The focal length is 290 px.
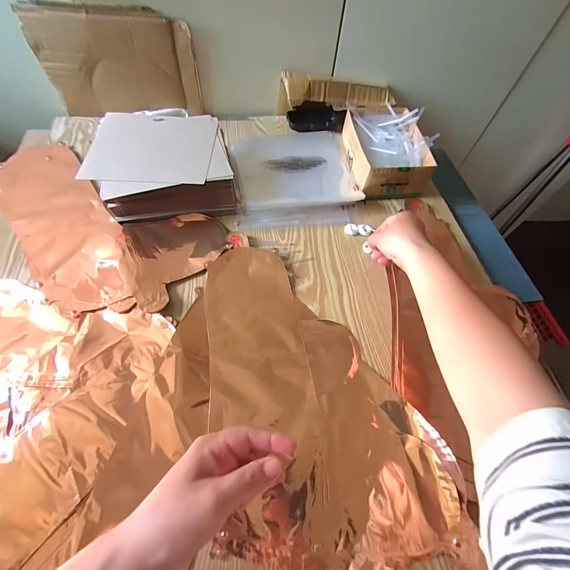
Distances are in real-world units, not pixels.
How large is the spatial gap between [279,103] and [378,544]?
2.605ft

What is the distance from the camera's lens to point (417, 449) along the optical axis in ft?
1.08

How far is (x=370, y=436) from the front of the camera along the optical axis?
341 millimetres

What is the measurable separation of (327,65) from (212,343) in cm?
64.9

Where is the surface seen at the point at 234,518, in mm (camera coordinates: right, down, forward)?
(-51, 239, 296)

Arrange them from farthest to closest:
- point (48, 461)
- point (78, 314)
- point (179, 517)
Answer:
point (78, 314) → point (48, 461) → point (179, 517)

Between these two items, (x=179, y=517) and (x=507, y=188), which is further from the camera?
(x=507, y=188)

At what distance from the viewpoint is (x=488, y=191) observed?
43.21 inches

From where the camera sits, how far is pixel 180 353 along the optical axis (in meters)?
0.38

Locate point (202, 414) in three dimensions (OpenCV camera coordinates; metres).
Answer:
(-0.098, 0.153, 0.344)

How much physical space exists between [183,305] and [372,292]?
0.28 meters

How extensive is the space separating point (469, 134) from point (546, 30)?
0.855ft

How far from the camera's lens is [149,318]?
0.39 m

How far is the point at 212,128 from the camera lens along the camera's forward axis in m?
0.53

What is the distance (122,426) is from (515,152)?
1.34m

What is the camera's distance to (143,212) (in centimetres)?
49.3

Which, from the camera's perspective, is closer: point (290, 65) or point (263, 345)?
point (263, 345)

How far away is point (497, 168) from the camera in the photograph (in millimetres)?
1054

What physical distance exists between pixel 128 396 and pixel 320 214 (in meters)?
0.40

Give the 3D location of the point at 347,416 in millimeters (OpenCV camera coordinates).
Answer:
(76, 161, 353)

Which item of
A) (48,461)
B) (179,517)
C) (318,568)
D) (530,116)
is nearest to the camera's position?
(179,517)

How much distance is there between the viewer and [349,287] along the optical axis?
451mm

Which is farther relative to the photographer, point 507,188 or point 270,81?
point 507,188
